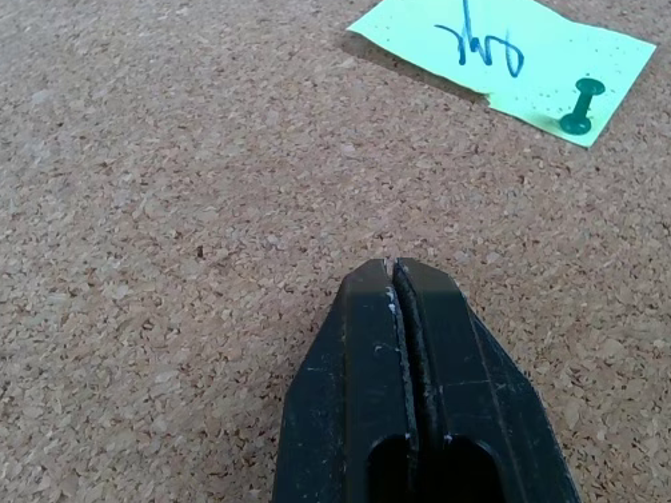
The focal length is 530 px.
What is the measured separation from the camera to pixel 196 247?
0.116 m

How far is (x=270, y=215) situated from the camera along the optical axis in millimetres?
121

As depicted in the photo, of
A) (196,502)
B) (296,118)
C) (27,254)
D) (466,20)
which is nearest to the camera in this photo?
(196,502)

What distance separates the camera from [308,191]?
125 mm

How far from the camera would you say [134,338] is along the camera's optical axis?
0.340 feet

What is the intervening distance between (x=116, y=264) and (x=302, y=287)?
40 millimetres

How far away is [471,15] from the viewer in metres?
0.168

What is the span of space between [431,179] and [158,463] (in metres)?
0.084

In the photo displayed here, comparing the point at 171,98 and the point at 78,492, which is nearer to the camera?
the point at 78,492

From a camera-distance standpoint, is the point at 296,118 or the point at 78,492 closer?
the point at 78,492

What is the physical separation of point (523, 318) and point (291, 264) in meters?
0.049

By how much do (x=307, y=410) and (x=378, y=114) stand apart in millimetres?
95

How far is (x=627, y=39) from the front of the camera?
0.162 m

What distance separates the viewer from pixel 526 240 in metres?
0.116

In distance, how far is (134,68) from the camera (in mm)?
155

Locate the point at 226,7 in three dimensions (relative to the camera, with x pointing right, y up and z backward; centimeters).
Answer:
(-3.7, 8.2, -17.5)

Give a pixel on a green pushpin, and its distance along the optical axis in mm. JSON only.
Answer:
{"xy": [578, 107], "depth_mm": 136}

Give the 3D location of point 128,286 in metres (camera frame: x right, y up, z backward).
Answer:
(-0.043, -0.007, -0.111)
